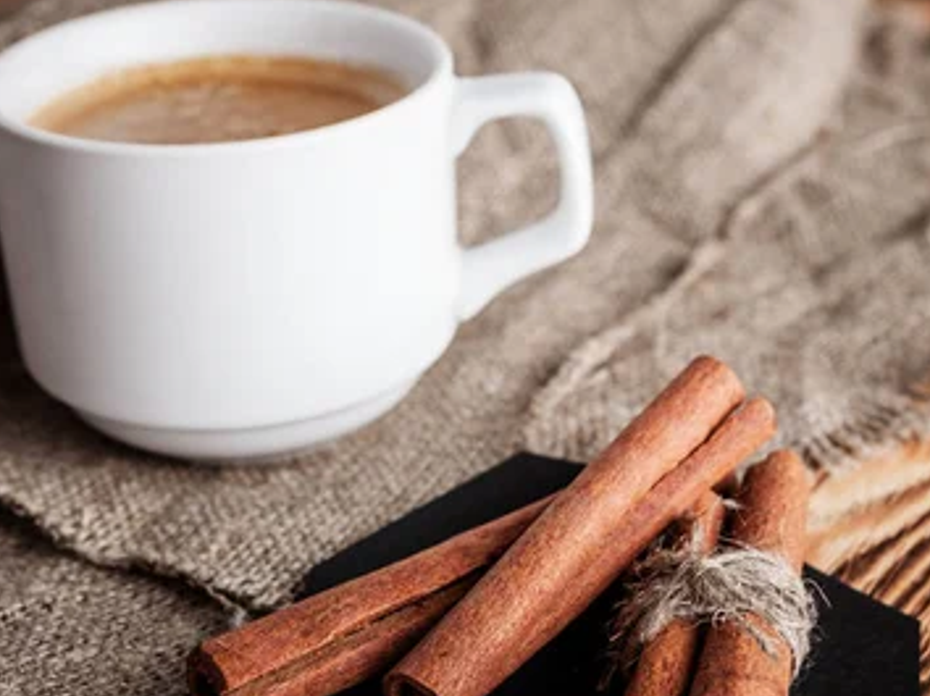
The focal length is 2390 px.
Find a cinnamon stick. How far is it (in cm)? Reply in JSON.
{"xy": [581, 544], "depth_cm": 38.9}
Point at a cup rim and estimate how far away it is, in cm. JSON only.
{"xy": [203, 148], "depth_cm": 39.6}
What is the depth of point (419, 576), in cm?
38.6
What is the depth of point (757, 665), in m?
0.362
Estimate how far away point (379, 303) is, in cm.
42.4
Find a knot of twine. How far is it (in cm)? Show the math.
Location: (718, 600)
Opposite edges: (618, 608), (823, 597)
Span in pixels = sqrt((823 - 618)**2 + (608 - 597)**2) = 205 px
True span ~ 3.2 cm
Depth = focal length * true span / span in pixels = 2390 * 3.2 / 205 = 37.3 cm
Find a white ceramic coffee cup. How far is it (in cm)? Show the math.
Location: (256, 229)
Opposite edges: (9, 261), (587, 187)
Span in pixels = sqrt((587 - 9)**2 + (261 - 187)**2) = 583 px
True span ~ 10.2 cm
Depth = focal length * true span / span in pixels = 2390 * 10.2 / 583 = 41.8 cm
